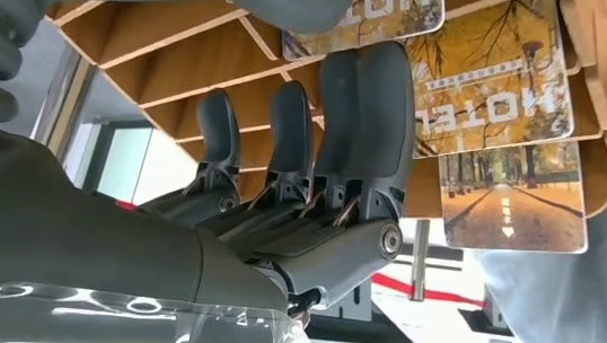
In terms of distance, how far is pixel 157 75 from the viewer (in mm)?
252

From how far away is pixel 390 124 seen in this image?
146mm

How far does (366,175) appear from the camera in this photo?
0.146m

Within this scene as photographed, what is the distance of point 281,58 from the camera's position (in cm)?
19.2

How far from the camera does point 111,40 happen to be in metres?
0.241
